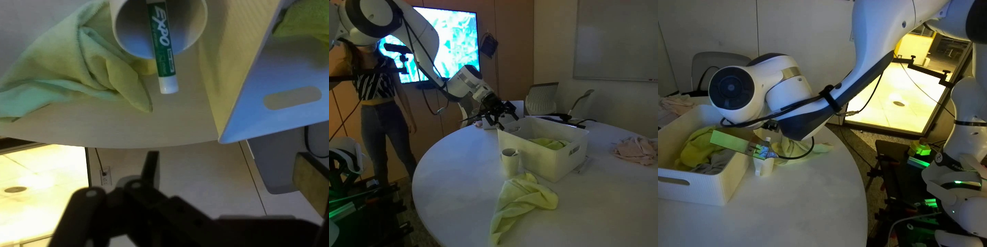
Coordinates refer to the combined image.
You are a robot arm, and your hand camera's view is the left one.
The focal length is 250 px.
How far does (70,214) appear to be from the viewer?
0.097 metres

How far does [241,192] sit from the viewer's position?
5.283 feet

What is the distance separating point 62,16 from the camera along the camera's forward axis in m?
0.312

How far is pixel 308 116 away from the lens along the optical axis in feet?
1.280

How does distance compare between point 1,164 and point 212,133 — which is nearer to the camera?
point 212,133

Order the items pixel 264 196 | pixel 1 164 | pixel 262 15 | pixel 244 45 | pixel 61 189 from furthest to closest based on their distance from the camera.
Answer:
pixel 61 189 > pixel 1 164 > pixel 264 196 > pixel 244 45 > pixel 262 15

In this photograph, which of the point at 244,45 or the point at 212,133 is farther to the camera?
the point at 212,133

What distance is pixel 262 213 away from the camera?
154.0cm

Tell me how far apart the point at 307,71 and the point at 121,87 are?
31.5cm

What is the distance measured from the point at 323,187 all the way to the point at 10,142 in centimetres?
249.0

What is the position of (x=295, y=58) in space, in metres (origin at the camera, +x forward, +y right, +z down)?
(0.430, 0.230, -0.115)

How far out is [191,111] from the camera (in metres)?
0.633

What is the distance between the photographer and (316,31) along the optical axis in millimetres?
324

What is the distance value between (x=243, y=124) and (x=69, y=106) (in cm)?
32.2

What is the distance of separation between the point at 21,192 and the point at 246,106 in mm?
3427

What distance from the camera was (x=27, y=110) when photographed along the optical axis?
399mm

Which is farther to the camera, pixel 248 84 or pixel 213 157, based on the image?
pixel 213 157

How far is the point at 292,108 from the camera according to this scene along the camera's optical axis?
1.298 feet

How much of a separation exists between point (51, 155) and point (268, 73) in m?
2.408

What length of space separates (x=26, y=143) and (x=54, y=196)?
1688 mm

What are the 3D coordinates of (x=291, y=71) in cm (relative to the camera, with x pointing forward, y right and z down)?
(42.2, 21.9, -9.0)

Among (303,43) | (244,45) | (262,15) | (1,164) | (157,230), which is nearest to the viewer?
(157,230)

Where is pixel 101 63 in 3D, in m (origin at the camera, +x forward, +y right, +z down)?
(0.337, -0.083, -0.079)
